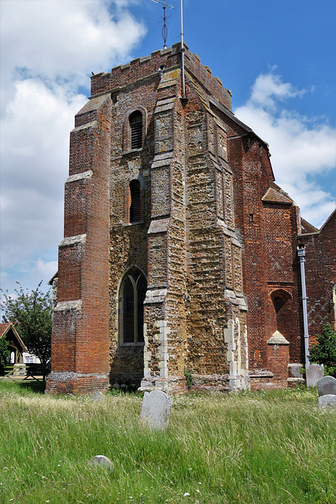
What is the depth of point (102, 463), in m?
5.90
